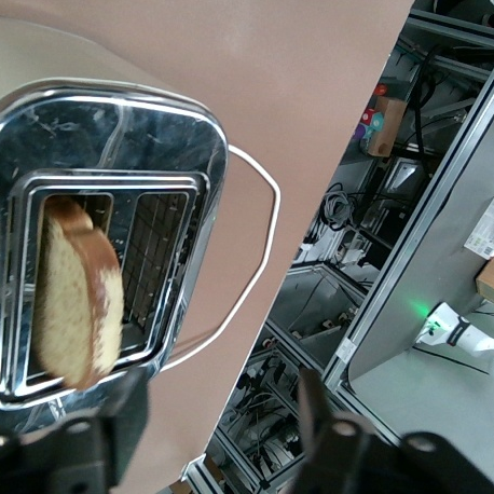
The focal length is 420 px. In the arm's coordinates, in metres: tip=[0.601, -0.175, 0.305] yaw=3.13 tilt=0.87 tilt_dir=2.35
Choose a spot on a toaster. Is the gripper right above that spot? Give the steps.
Toaster: pixel (29, 115)
Where the gripper would land: (114, 263)
Gap right in the picture ≈ -0.010 m
Gap up in the picture ≈ 0.075 m
Picture right, in the arm's axes = (cos(yaw), sin(yaw)) = (cos(3.13), sin(3.13)) = (-1.000, 0.012)
Picture up, in the arm's axes = (-sin(yaw), cos(yaw)) = (-0.012, -1.000)
Move = gap right × picture right + gap up × picture up = -0.010 × (-1.000, 0.012) + 0.075 × (-0.012, -1.000) = (0.009, -0.075) m
New position = tip + move = (0.601, -0.175) + (0.009, -0.075) = (0.610, -0.250) m
Length of the move = √(0.009² + (-0.075)²) = 0.076 m
Lined up (within 0.02 m)? 0.076 ≥ 0.02, so no
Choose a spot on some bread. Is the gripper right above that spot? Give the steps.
Bread: pixel (80, 294)
Where the gripper would land: (114, 263)
Gap right in the picture ≈ -0.021 m
Gap up in the picture ≈ -0.012 m
Picture right, in the arm's axes = (cos(yaw), sin(yaw)) = (cos(3.13), sin(3.13)) = (-1.000, 0.012)
Picture up, in the arm's axes = (-sin(yaw), cos(yaw)) = (-0.012, -1.000)
Move = gap right × picture right + gap up × picture up = -0.021 × (-1.000, 0.012) + (-0.012) × (-0.012, -1.000) = (0.021, 0.012) m
New position = tip + move = (0.601, -0.175) + (0.021, 0.012) = (0.622, -0.163) m
Length of the move = √(0.021² + 0.012²) = 0.024 m
Lined up (within 0.02 m)? 0.024 ≥ 0.02, so no
